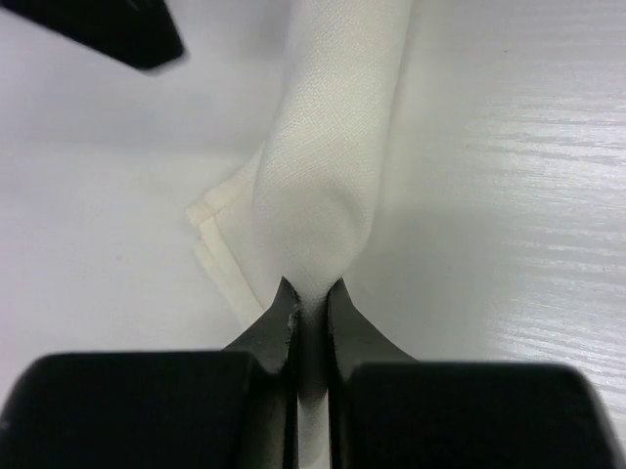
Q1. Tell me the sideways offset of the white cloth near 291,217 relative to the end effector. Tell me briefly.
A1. For the white cloth near 291,217: 0.7 cm to the left.

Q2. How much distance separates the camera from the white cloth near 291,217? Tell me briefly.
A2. About 12.5 cm from the camera.

